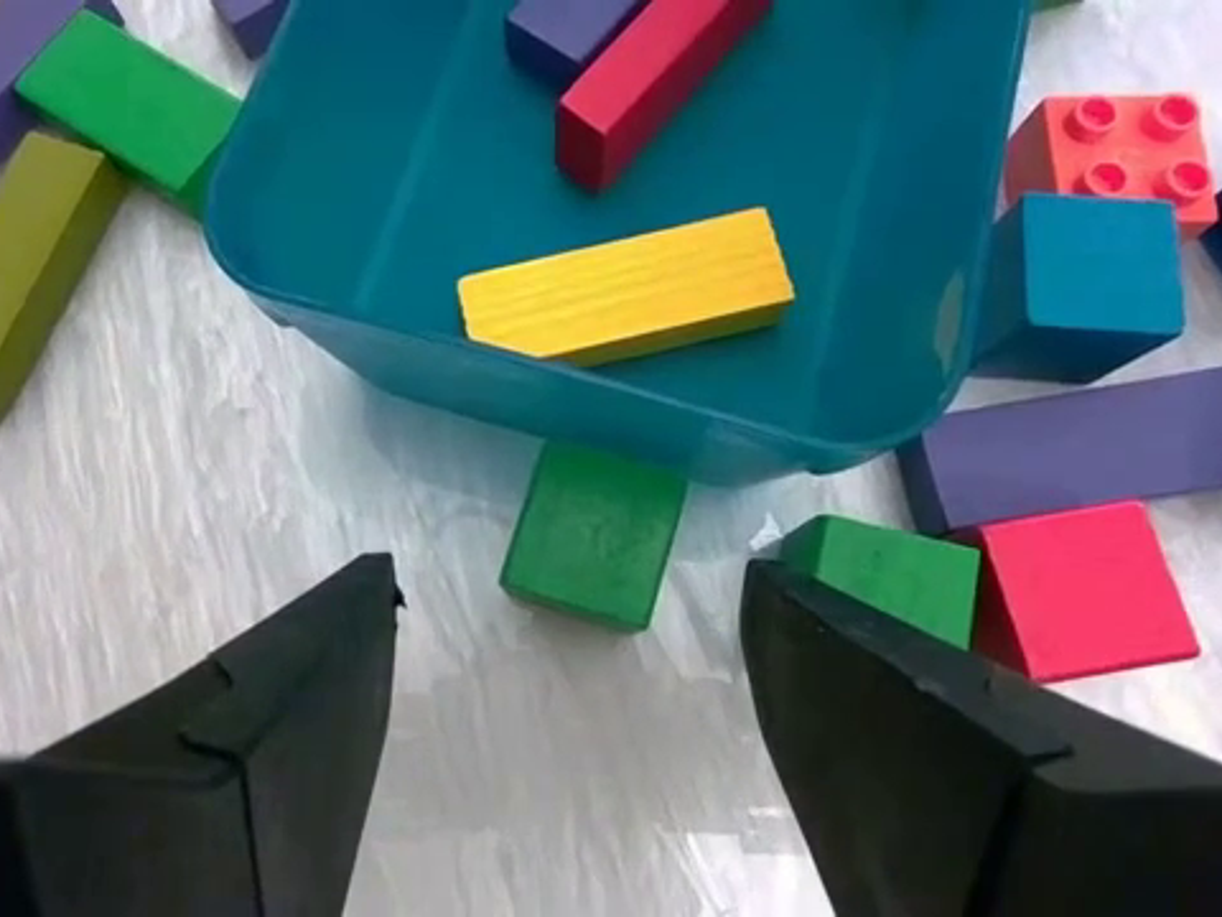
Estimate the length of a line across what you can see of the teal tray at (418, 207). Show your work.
Actual span ≈ 12.9 cm
Edge pixels: (207, 241), (991, 241)
Apparent span = 991 - 207 = 784 px
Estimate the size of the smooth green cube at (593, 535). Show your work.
Actual span ≈ 3.4 cm
Edge pixels: (571, 612), (616, 456)
Apparent span = √((616 - 571)² + (612 - 456)²) = 162 px
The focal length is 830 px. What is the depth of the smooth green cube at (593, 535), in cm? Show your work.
Depth = focal length × actual span / apparent span = 830 × 3.4 / 162 = 17.4 cm
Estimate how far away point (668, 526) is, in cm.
16.6
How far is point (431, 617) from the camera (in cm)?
18.8
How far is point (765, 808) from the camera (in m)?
0.173
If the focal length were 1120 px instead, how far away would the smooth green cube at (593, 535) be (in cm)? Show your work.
Depth = focal length × actual span / apparent span = 1120 × 3.4 / 162 = 23.5 cm
